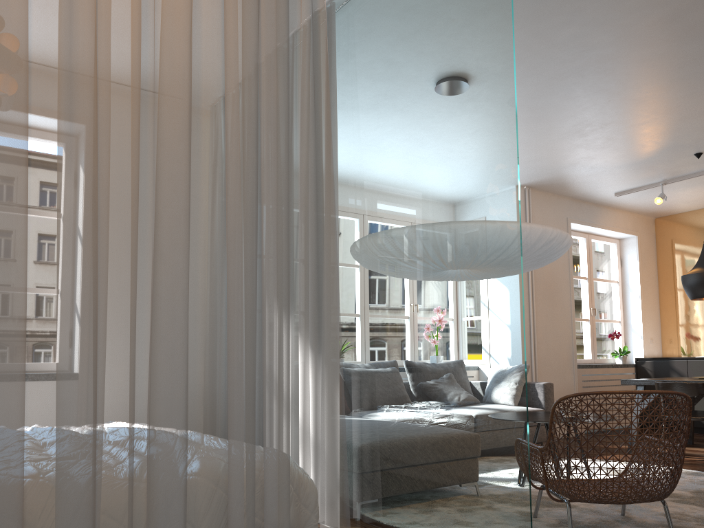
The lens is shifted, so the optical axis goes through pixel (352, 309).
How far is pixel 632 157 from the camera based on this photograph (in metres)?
5.80

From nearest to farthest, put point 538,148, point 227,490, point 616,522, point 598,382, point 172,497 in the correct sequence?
point 172,497 → point 227,490 → point 616,522 → point 538,148 → point 598,382

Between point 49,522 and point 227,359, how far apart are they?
537 millimetres

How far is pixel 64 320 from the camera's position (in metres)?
1.31

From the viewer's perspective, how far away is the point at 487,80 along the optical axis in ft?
7.89

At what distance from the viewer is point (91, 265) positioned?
1.33m

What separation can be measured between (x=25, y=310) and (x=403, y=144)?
1.96 m

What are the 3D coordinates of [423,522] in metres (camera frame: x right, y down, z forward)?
(0.31, 0.91, 2.60)

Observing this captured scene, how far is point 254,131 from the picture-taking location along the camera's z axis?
1.60 metres

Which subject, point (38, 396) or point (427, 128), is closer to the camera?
point (38, 396)

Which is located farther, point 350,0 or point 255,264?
point 350,0

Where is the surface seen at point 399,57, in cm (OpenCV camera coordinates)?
(22, -119, 287)

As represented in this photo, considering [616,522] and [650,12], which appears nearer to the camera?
[616,522]

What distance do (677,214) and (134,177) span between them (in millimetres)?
8255

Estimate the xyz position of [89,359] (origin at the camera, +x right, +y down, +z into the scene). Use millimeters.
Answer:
(-567, 109, 1315)

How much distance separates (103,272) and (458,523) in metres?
1.73

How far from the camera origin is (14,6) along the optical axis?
1.29 meters

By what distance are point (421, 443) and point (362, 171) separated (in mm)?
1378

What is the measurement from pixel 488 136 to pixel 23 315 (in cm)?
180

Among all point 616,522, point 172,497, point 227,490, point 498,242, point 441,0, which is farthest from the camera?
point 616,522

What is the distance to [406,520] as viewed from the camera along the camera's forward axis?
8.82 feet

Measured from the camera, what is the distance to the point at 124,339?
4.51 feet

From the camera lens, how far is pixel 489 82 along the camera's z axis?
7.85ft
